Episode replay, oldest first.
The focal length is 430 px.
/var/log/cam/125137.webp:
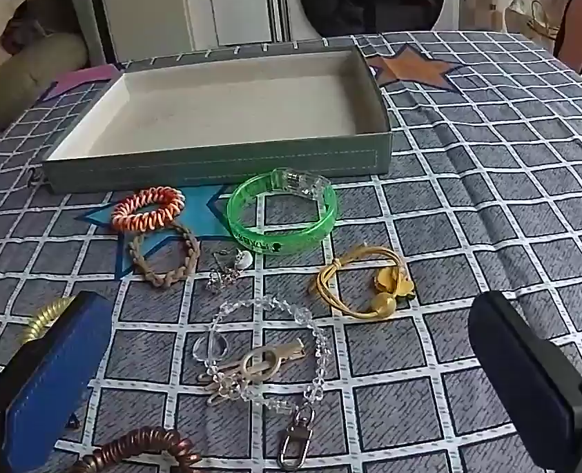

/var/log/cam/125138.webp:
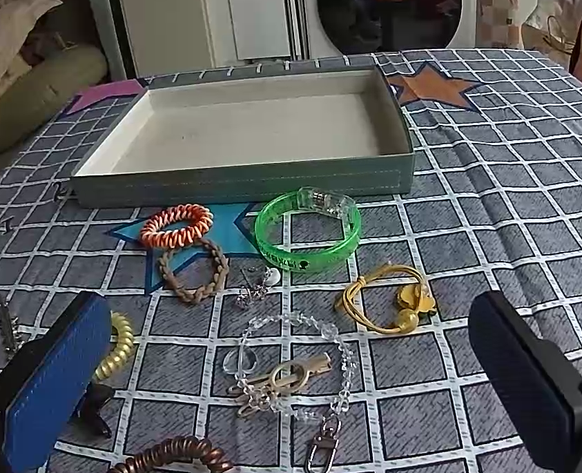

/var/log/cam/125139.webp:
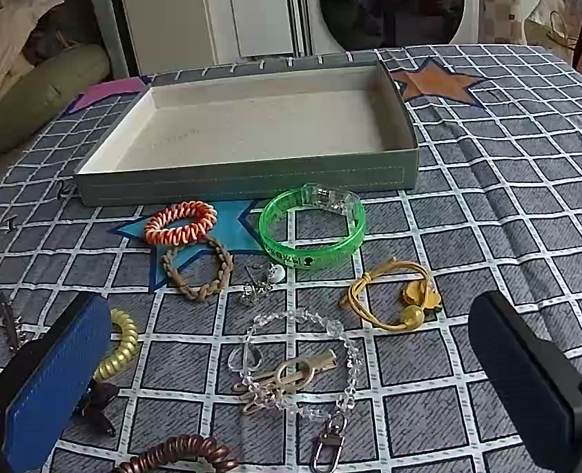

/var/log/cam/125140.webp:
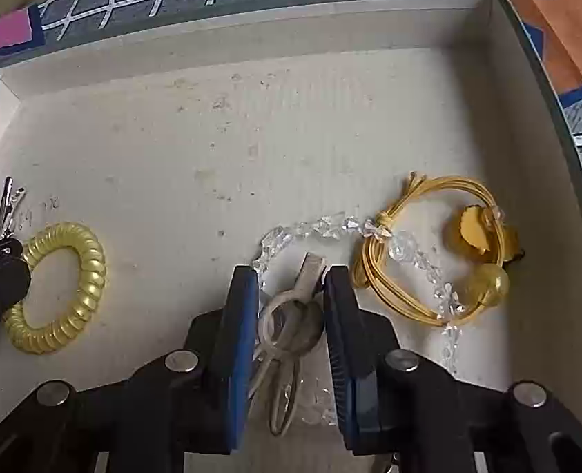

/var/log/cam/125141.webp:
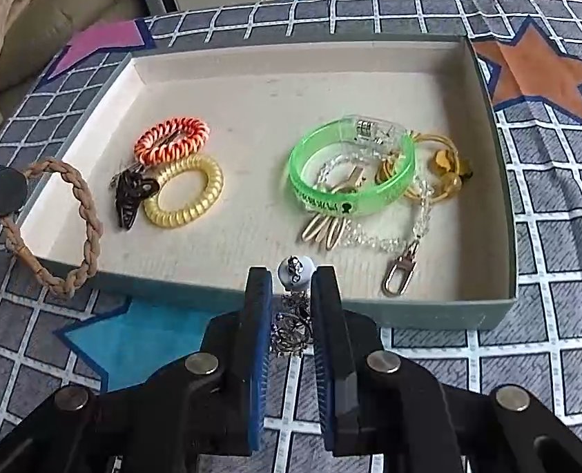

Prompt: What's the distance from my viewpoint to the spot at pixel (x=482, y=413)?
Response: 67 millimetres

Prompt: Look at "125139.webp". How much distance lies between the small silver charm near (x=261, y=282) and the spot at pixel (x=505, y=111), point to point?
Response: 328 millimetres

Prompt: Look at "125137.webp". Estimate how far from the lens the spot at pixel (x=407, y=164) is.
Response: 324 millimetres

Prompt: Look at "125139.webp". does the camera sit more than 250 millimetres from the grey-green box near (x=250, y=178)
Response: Yes

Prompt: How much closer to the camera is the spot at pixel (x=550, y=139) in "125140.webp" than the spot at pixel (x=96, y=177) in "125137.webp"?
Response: 205 millimetres

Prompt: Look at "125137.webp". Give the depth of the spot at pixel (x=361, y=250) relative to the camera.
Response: 256 millimetres

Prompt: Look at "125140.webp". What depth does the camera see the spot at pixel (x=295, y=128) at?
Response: 169 millimetres

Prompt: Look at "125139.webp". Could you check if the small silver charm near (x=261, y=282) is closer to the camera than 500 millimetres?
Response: Yes

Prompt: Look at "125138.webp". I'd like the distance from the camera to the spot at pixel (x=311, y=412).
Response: 201 millimetres

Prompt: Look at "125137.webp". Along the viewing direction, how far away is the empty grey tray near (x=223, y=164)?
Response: 312 millimetres

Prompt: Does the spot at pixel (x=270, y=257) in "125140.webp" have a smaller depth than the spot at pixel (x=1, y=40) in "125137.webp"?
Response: Yes

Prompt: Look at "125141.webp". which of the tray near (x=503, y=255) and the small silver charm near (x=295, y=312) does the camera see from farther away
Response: The tray

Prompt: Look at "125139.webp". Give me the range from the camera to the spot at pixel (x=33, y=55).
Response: 1024 millimetres

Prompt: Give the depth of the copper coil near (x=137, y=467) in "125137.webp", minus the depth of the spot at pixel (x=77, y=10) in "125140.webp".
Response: -100 millimetres

